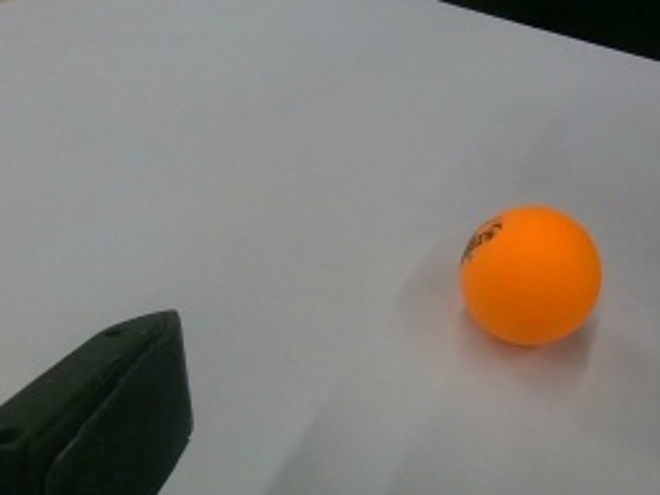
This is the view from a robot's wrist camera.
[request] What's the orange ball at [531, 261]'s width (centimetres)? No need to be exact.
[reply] The breadth of the orange ball at [531, 261] is about 4 cm.
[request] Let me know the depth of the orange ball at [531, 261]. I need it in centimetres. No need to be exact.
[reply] In this image, the depth of the orange ball at [531, 261] is roughly 15 cm.
